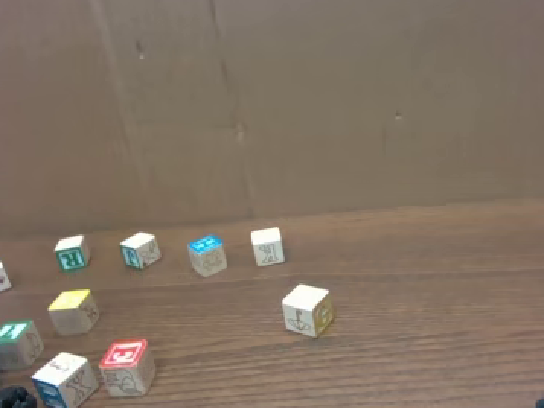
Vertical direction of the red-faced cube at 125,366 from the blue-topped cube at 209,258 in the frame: down
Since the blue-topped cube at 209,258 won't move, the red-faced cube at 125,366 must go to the right in the image to meet it.
